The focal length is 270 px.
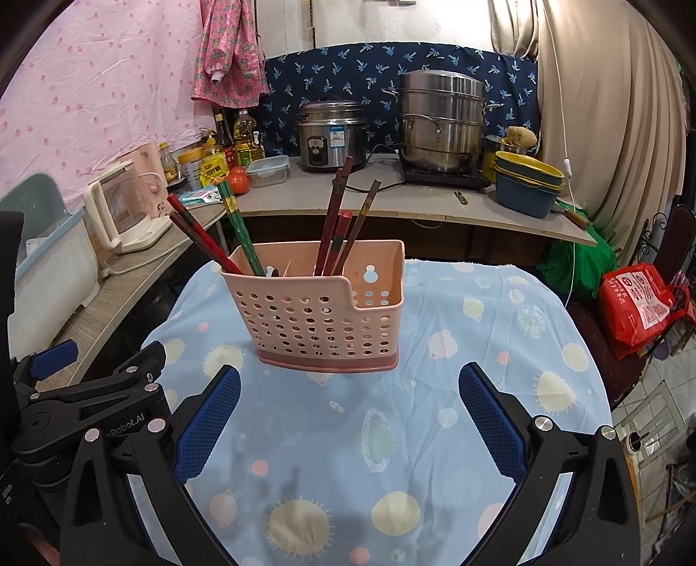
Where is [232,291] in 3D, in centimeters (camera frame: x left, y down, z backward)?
(12.5, -0.1, -27.0)

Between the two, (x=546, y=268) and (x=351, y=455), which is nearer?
(x=351, y=455)

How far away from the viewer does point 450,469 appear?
0.218m

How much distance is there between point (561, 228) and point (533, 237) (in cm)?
11.5

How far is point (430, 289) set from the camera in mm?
406

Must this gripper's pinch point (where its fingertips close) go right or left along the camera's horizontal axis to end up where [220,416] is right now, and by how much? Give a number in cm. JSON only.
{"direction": "left", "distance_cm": 4.7}

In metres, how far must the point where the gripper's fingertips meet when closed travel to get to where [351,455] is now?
0.175

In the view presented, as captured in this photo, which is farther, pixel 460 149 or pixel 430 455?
pixel 460 149

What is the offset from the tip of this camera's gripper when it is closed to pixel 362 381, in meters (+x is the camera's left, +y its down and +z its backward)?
(-0.014, 0.071, -0.185)

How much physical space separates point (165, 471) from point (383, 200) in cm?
70.2

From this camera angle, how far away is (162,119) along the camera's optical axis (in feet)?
2.212

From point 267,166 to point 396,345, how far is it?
29.97 inches

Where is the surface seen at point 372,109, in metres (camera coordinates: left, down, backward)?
(-0.093, -0.771, -0.942)

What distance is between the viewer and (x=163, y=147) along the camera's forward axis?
0.711m

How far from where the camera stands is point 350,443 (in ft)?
0.835

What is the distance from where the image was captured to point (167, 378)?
1.032 ft

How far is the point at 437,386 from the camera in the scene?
0.977 ft

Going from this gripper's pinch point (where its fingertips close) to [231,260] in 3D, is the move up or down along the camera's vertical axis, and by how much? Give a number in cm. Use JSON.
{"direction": "up", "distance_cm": 7.1}

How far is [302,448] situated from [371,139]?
117.7cm

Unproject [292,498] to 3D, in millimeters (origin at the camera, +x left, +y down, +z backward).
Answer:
(58, 204, -207)

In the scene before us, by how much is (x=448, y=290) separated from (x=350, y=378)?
0.674ft

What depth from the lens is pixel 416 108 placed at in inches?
25.05

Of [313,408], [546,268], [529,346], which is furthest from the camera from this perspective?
[546,268]

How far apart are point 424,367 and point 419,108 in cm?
70.6

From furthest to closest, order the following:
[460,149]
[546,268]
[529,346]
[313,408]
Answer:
[546,268] → [460,149] → [529,346] → [313,408]

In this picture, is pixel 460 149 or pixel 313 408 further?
pixel 460 149

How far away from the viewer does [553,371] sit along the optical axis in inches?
10.92
